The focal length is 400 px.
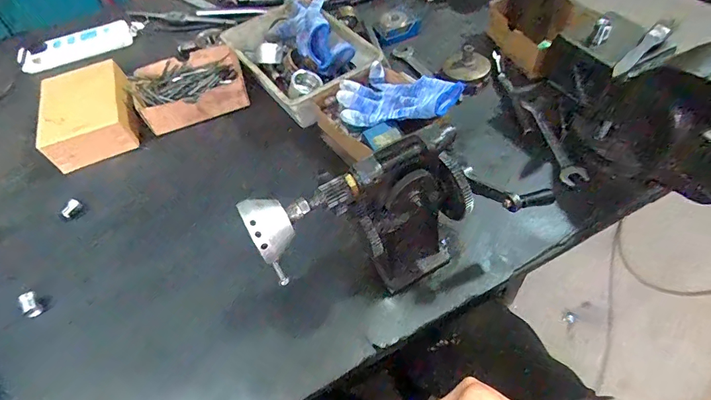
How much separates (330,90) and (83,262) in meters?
0.41

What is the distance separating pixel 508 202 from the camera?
0.37m

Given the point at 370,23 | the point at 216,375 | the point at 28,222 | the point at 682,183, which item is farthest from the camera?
the point at 370,23

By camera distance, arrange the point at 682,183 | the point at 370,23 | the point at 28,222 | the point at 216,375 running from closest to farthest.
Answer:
the point at 216,375, the point at 682,183, the point at 28,222, the point at 370,23

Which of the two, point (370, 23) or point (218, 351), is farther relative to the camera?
point (370, 23)

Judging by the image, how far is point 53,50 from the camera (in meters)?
0.77

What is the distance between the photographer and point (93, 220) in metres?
0.57

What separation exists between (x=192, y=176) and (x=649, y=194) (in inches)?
24.85

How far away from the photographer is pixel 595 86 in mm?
495

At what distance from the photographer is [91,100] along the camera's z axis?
0.60m

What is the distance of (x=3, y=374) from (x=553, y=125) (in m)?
0.75

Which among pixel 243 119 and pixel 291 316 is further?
pixel 243 119

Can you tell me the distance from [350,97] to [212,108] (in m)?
0.23

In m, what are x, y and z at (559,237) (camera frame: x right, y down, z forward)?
(0.241, 0.044, 0.471)

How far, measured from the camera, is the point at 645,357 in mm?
975

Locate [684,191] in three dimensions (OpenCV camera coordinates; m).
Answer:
(0.389, -0.010, 0.472)

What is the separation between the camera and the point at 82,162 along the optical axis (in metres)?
0.60

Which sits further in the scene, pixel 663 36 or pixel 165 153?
pixel 165 153

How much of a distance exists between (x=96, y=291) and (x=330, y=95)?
16.31 inches

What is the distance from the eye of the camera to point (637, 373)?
97.7 centimetres

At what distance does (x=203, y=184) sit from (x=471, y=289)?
427 mm

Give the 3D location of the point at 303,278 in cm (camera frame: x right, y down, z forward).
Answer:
(-5.9, 8.9, 45.3)

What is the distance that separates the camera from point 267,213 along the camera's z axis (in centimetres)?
30.5
